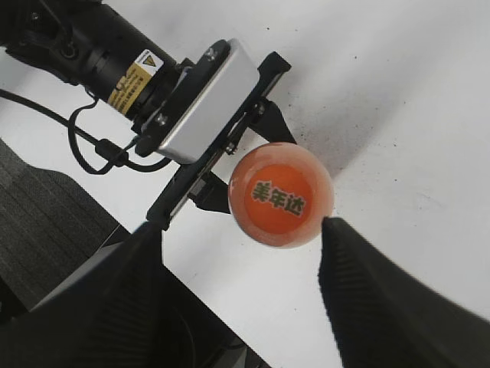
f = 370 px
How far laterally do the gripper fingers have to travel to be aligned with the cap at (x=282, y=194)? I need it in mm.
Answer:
right 17 mm
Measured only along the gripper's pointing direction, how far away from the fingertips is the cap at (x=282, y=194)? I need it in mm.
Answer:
34 mm
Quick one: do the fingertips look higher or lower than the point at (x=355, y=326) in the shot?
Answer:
higher
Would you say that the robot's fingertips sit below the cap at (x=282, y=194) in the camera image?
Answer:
yes
